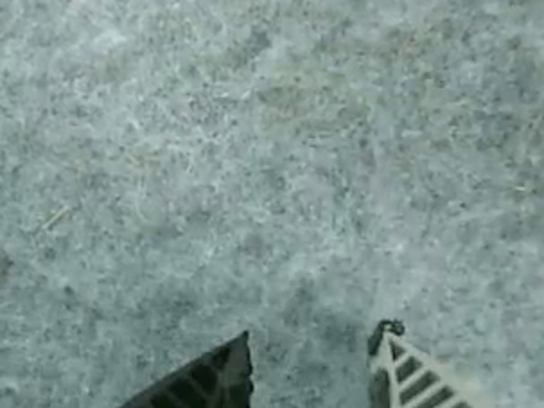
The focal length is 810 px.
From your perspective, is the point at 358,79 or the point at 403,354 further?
the point at 358,79

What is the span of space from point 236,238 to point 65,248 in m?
0.029

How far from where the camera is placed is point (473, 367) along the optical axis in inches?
4.96

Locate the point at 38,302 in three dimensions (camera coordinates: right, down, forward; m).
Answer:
(-0.039, 0.016, 0.134)

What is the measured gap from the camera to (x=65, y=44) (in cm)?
14.0

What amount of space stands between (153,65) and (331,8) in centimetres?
3.1

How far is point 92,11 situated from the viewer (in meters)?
0.140

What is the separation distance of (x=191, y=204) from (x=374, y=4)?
0.044 metres

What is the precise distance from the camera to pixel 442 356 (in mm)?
127

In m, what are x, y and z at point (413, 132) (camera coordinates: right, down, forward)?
(0.023, -0.012, 0.131)

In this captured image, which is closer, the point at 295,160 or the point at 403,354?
the point at 403,354

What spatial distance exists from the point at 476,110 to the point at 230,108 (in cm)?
4.0

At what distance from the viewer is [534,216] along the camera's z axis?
0.127 metres

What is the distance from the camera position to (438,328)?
12.7cm

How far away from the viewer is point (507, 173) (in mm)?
129

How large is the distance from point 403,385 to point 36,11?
8.8 centimetres

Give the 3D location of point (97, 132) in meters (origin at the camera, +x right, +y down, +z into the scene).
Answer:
(-0.029, -0.012, 0.137)

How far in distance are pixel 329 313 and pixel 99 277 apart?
0.038m

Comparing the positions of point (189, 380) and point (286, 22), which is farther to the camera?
point (286, 22)

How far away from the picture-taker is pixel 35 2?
0.141 metres

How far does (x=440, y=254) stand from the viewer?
129 millimetres
